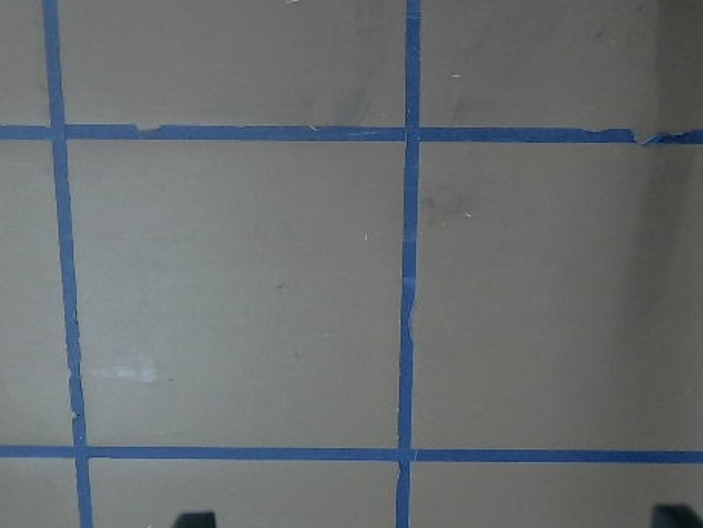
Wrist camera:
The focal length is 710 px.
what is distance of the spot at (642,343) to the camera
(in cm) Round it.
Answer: 51 cm
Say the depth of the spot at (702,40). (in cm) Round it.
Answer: 47 cm
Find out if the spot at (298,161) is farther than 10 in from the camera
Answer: yes
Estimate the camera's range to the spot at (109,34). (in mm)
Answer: 486 mm
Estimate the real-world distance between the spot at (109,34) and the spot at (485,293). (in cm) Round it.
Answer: 31 cm
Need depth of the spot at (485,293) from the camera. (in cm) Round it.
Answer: 51 cm
